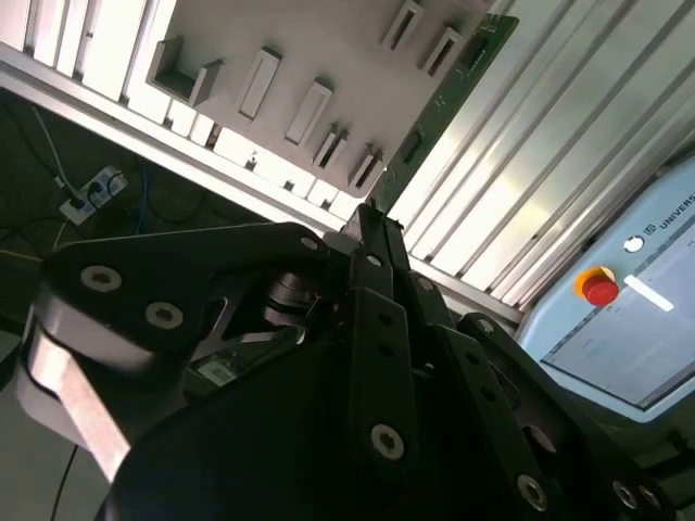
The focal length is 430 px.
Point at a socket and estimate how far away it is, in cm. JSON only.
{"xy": [112, 176], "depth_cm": 125.6}
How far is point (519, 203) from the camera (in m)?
0.411
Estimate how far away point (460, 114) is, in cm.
37.0
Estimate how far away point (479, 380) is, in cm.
8.9
